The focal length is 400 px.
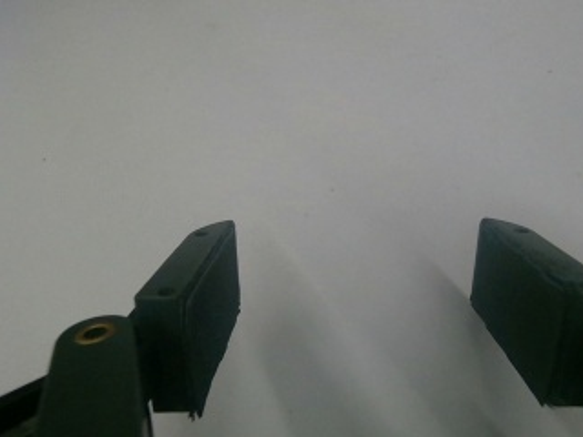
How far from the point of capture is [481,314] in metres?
0.102

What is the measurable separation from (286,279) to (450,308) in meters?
0.048

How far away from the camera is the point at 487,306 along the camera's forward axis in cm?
9.3

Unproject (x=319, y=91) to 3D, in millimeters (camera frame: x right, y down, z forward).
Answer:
(12, -53, 166)

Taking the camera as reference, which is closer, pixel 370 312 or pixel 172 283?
pixel 172 283

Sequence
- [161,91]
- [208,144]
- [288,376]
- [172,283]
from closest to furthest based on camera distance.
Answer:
[172,283], [288,376], [208,144], [161,91]

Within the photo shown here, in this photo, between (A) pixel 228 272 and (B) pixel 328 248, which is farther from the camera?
(B) pixel 328 248

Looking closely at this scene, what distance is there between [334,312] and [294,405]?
27 millimetres

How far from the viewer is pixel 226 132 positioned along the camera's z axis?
0.163 meters

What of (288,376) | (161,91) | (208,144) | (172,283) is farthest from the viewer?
(161,91)

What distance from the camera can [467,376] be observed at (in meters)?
0.097

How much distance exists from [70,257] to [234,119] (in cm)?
8.0

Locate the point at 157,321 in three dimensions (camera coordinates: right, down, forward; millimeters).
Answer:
(-21, 17, 65)

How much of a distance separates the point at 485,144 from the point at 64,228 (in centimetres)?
15.5

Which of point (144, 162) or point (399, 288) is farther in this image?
point (144, 162)

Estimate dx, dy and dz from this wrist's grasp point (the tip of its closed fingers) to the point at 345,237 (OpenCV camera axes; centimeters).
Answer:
(-0.1, 0.0, 1.4)

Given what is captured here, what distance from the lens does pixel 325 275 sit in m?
0.120

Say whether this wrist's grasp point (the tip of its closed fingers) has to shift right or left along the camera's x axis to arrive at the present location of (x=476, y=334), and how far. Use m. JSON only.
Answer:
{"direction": "right", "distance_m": 0.031}

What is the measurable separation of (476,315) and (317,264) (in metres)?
0.048

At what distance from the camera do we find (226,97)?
0.176 meters

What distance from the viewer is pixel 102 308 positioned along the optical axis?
0.421 ft

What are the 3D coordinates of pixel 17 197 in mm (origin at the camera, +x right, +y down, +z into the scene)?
(-108, -8, 165)

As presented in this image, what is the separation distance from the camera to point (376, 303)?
0.112m

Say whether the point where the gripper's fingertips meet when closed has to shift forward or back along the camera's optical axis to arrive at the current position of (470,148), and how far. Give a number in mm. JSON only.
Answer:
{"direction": "forward", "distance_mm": 24}

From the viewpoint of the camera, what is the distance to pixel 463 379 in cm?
9.6

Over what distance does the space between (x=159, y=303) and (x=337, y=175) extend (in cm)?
8.9

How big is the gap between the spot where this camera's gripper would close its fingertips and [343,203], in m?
0.024
